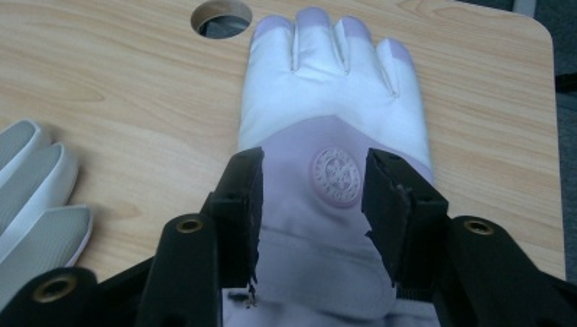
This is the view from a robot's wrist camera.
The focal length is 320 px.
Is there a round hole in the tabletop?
Yes, there is a round hole in the tabletop near the top of the photo.
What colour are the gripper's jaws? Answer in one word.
Black
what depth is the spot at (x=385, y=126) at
about 16.9 cm
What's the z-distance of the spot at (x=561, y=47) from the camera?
about 111.5 cm
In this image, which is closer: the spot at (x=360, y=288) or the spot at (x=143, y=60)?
the spot at (x=360, y=288)
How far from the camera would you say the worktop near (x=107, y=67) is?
about 22.9 cm
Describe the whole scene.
A white and pale purple glove with a round emblem lies on a light wood-effect table, with its fingers pointing away from the camera. The dark jaws of a gripper reach in from the bottom on either side of it. At the left edge, part of another white and grey object with finger-like shapes is visible.
